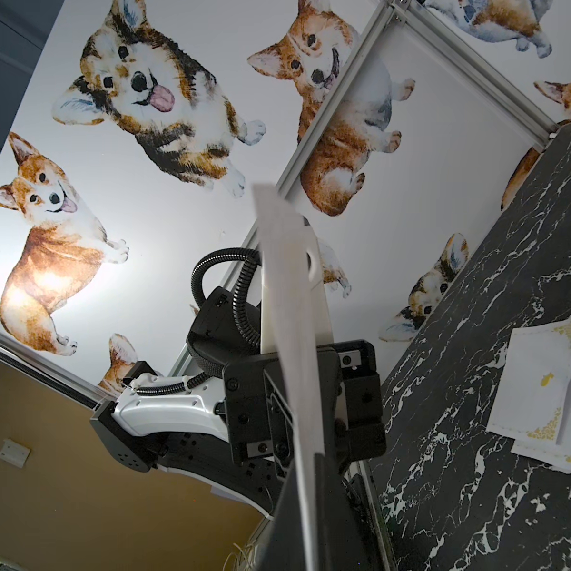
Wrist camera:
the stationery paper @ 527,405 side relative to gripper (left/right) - right
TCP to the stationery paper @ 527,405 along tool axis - 22 cm
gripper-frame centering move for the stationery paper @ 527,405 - 25 cm to the right, 19 cm down
